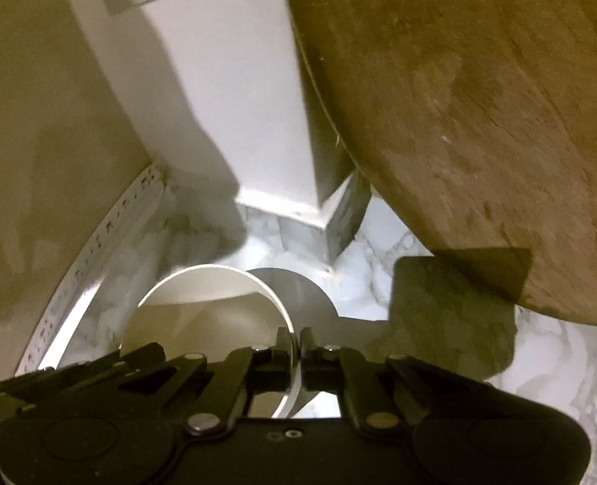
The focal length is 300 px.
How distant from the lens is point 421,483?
0.117 feet

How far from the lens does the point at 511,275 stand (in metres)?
0.161

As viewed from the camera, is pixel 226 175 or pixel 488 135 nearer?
pixel 488 135

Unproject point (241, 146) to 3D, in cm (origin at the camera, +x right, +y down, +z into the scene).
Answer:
(-3.5, -6.1, 18.2)

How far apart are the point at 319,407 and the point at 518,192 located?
17.3 centimetres

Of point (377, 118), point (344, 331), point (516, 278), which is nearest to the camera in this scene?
point (377, 118)

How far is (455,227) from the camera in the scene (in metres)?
0.151

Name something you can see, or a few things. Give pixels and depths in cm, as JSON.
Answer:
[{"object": "white column", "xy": [240, 108], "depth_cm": 15.5}, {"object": "white bowl", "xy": [203, 311], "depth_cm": 18.9}, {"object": "large round wooden board", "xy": [485, 128], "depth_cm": 9.3}]

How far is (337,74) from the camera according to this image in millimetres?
108

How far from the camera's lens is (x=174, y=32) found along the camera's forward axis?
121 mm

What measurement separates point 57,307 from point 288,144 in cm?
21.1

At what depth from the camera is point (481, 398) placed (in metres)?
0.057

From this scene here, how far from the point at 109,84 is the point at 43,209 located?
103 mm

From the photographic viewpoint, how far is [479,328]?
0.189 metres

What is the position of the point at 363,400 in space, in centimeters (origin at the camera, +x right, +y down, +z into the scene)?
(1.6, 3.7, 6.3)

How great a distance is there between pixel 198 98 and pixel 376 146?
107 millimetres

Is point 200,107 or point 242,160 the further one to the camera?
point 242,160

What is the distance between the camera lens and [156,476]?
0.035 meters
